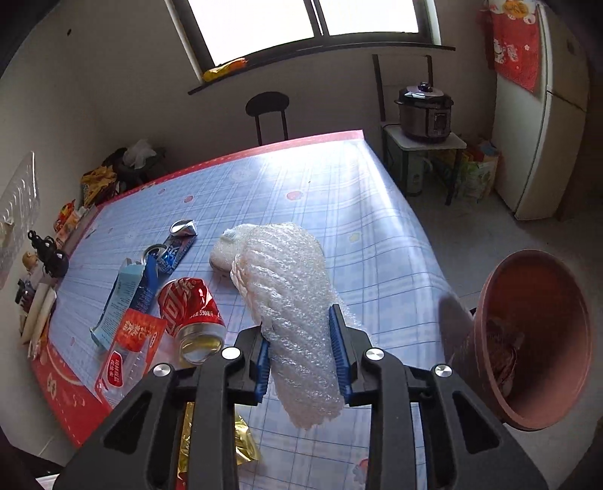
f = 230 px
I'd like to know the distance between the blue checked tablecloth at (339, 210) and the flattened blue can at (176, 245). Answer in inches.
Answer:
11.1 inches
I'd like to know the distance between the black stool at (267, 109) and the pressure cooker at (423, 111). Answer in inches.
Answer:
29.6 inches
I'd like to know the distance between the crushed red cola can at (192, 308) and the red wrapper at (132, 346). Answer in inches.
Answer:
4.2 inches
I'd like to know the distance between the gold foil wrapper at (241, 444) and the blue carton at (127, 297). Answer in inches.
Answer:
10.7 inches
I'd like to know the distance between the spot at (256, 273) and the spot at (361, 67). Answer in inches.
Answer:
53.7 inches
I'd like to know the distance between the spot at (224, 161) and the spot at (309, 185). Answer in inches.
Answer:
12.2 inches
